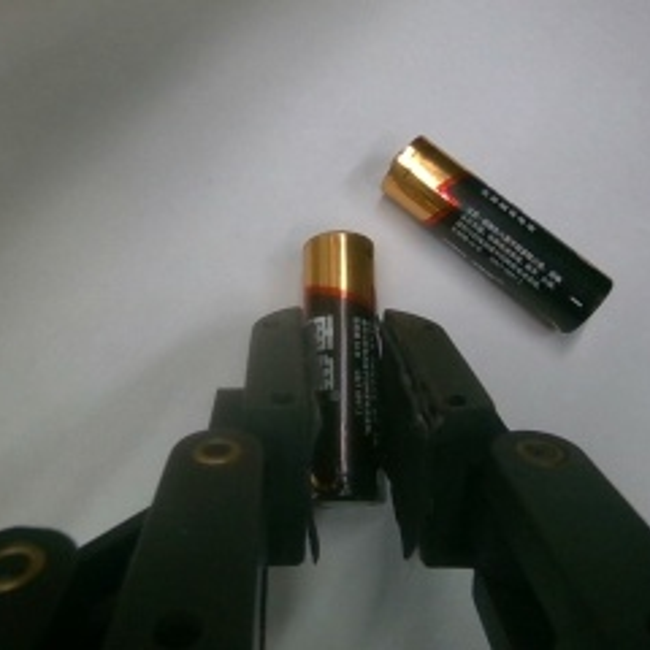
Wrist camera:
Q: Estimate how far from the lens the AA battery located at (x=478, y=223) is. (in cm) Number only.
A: 12
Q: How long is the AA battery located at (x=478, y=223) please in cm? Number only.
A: 5
